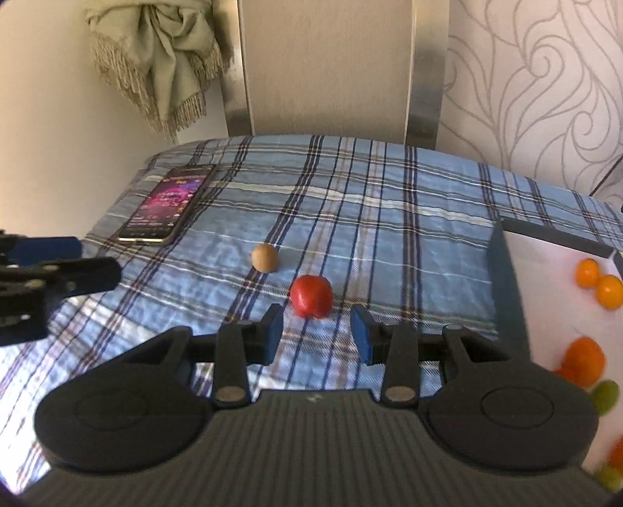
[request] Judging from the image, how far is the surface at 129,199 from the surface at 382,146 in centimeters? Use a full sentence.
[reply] Measured in 3D, the distance from the surface at 129,199 to the surface at 382,146 is 35.9 cm.
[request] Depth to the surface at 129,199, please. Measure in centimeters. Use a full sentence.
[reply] By my estimate, the surface at 129,199 is 34.3 cm from the camera.
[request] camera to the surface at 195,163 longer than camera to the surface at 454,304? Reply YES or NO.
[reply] YES
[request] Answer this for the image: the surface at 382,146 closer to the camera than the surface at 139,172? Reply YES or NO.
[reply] YES
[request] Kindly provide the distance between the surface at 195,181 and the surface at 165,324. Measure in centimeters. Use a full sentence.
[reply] As the crow flies, the surface at 195,181 to the surface at 165,324 is 21.0 cm.
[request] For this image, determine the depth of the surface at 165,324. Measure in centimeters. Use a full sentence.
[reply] The photo places the surface at 165,324 at a depth of 19.7 cm.
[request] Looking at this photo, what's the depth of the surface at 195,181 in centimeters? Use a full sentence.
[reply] By my estimate, the surface at 195,181 is 34.8 cm from the camera.
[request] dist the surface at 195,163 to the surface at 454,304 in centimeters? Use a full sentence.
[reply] A straight line from the surface at 195,163 to the surface at 454,304 would be 39.0 cm long.
